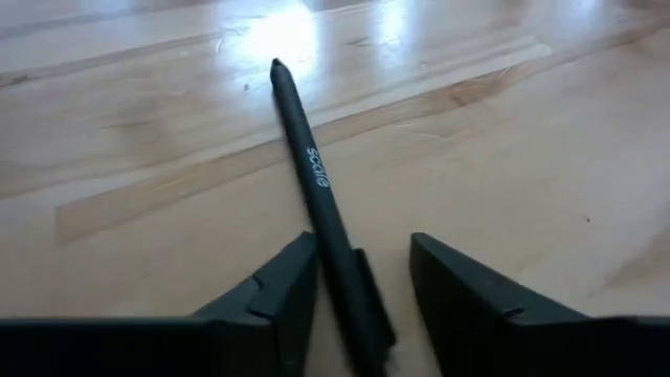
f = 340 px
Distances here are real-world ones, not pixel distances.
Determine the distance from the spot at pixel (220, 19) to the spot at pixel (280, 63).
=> About 5.6 cm.
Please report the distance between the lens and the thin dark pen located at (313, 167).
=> The thin dark pen located at (313, 167) sits about 10.7 cm away.
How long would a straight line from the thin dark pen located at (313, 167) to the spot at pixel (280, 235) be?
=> Estimated: 2.4 cm.
